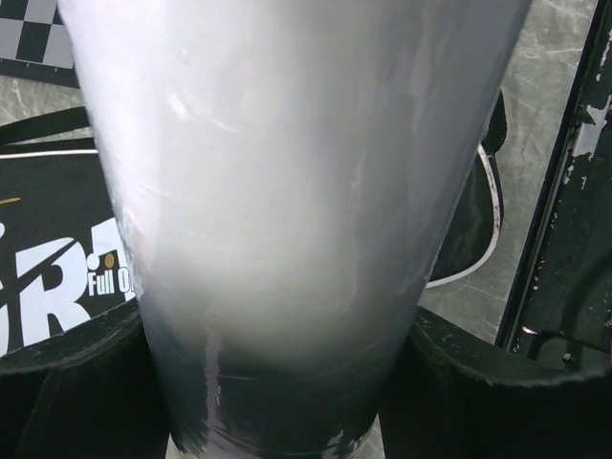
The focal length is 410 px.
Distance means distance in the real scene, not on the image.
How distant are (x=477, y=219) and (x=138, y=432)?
20.3 centimetres

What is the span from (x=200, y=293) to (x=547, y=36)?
0.277m

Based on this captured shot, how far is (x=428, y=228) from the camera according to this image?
66 millimetres

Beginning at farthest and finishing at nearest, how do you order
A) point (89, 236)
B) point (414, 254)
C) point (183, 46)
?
1. point (89, 236)
2. point (414, 254)
3. point (183, 46)

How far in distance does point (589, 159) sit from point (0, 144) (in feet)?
1.565

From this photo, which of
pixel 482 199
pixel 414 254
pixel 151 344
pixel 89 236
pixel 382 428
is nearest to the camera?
pixel 414 254

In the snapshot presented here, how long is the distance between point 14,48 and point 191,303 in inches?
16.71

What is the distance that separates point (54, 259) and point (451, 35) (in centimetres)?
38.0

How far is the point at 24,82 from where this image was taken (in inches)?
15.29

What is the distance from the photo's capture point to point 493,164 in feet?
0.774

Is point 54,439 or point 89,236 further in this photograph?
point 89,236

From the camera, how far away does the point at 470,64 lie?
0.052 metres

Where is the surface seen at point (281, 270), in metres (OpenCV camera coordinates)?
(-0.004, 0.006, 0.061)

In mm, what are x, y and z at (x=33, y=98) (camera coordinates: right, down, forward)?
(-258, -125, 383)

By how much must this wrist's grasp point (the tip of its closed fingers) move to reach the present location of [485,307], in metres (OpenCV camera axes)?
(0.118, 0.029, 0.102)

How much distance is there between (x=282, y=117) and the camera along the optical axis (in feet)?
0.161

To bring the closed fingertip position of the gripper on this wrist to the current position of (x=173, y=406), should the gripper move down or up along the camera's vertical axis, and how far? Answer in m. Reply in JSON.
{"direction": "down", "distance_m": 0.024}

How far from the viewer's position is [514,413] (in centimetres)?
5.0

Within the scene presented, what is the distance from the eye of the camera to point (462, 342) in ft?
0.281

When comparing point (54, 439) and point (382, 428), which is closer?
point (54, 439)

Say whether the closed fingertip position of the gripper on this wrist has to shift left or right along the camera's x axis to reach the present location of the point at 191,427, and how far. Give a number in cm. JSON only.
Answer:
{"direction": "left", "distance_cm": 1.8}

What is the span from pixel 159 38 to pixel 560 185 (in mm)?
257

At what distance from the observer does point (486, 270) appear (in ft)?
0.828

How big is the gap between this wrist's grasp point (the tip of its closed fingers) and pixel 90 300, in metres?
0.248

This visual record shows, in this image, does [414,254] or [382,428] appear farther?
[382,428]

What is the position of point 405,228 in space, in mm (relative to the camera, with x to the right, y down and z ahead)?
(15, 0, 62)

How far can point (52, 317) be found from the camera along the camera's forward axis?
341mm
